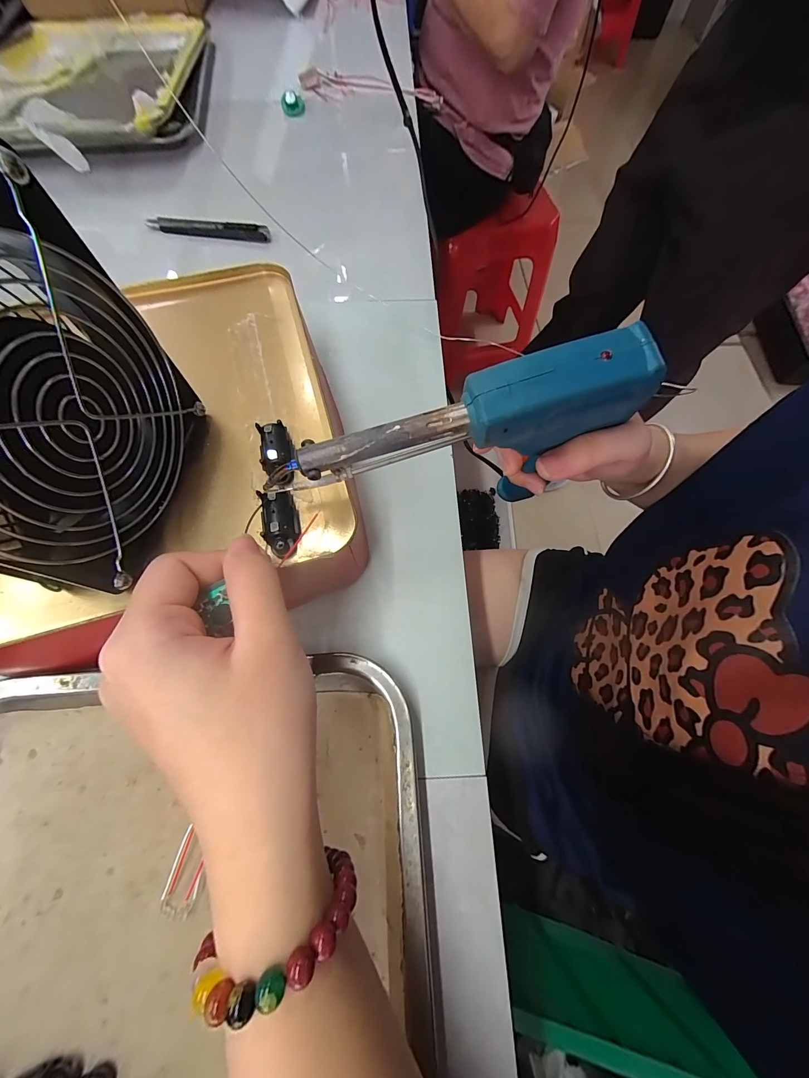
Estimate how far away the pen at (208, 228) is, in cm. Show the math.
Edges: (146, 223), (271, 234)
True size parallel to the image plane: about 13.2 cm
Apparent size = sqrt((271 - 146)^2 + (234 - 223)^2) = 125 px
Focal length: about 350 px
Distance from the camera = focal length * true size / apparent size = 350 * 13.2 / 125 = 37.0 cm
